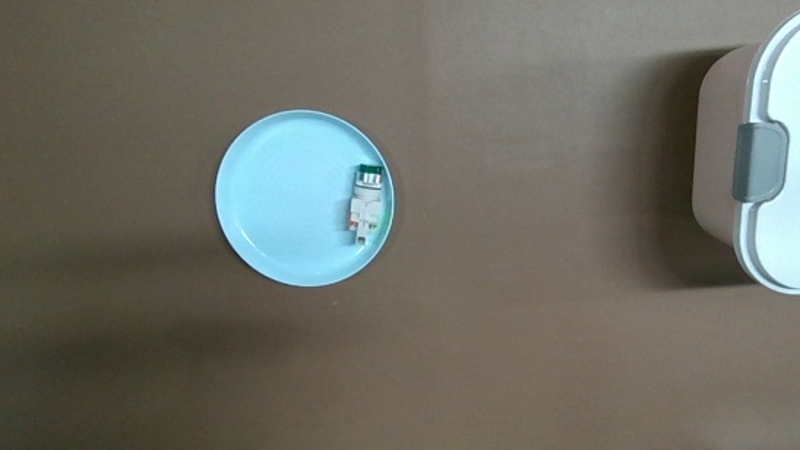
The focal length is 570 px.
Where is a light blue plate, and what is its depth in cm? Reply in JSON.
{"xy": [284, 186], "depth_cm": 59.6}
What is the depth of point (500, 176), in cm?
60.5
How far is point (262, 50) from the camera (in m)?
0.562
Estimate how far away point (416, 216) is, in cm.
61.3
